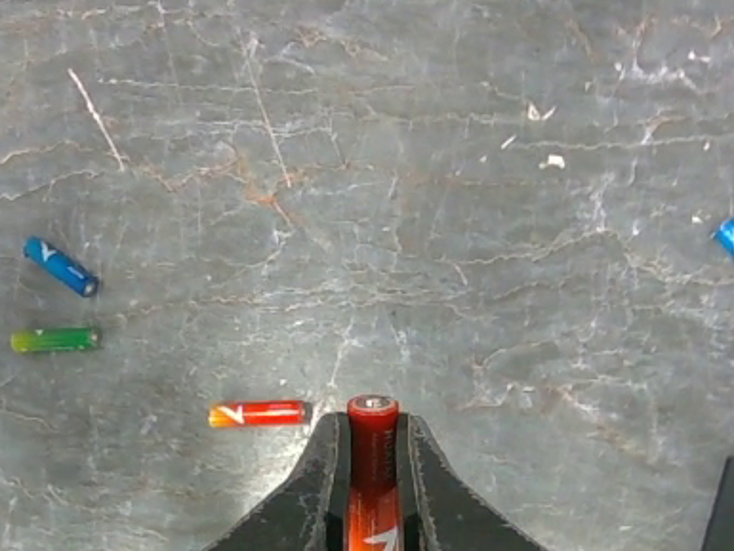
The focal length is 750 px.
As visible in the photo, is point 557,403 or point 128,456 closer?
point 557,403

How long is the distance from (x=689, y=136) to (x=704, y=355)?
0.095 m

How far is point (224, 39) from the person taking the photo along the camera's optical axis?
1.268ft

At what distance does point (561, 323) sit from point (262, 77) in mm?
188

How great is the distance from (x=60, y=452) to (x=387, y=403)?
26.1 centimetres

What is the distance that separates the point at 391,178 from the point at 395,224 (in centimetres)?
2.2

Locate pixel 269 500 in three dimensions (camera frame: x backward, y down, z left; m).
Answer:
(-0.099, 0.030, 0.013)

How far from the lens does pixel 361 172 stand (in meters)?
0.351

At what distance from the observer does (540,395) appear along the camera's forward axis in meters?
0.308

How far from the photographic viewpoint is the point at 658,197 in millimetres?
318

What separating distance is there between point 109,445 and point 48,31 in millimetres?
226

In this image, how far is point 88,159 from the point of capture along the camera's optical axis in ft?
1.267

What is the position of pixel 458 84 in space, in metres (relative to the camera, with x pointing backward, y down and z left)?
(-0.352, -0.088, -0.042)

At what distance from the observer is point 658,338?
0.303 m

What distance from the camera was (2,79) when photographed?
0.411 meters

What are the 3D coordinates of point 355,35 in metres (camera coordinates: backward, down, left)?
(-0.371, -0.115, 0.005)

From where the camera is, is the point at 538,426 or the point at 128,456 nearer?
the point at 538,426

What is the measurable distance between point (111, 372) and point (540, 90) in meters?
0.238

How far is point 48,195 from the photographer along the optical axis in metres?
0.386

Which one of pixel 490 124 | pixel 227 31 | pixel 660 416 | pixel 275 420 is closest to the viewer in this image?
pixel 660 416

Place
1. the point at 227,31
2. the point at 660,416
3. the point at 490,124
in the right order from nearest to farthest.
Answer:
the point at 660,416 → the point at 490,124 → the point at 227,31

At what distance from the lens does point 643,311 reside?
1.009 ft

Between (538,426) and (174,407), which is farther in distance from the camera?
(174,407)
